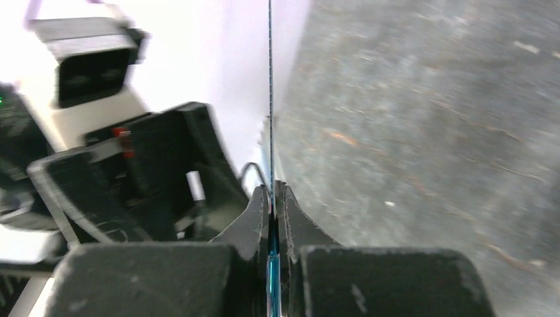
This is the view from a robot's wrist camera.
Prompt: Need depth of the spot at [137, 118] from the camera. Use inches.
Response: 7.2 in

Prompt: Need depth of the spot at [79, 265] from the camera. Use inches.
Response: 1.3 in

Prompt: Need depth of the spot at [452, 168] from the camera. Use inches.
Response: 7.0 in

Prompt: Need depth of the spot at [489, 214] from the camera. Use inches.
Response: 6.0 in

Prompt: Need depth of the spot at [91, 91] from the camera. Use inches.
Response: 6.5 in

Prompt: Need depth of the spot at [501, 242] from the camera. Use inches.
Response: 5.7 in

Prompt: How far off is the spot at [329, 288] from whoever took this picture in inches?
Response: 1.2 in

